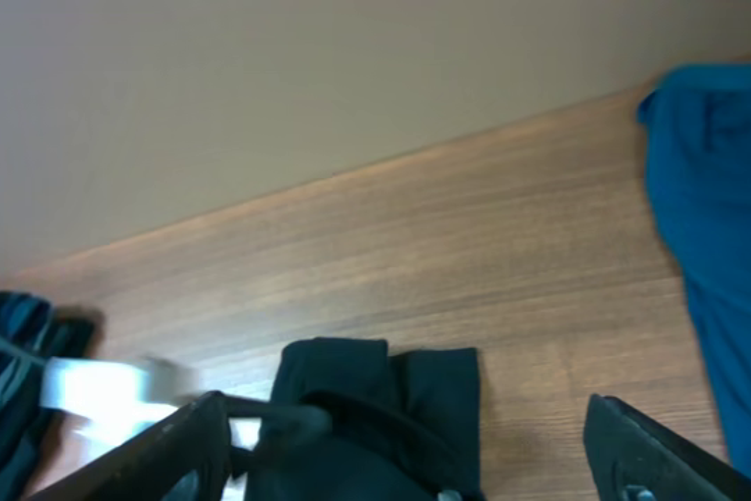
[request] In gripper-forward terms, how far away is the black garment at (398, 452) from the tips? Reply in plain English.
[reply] Roughly 19.2 centimetres.
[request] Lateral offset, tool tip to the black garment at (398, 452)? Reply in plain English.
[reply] 1.6 centimetres left or so.
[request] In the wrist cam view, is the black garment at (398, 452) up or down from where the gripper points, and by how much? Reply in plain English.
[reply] I'd say 23.1 centimetres down.
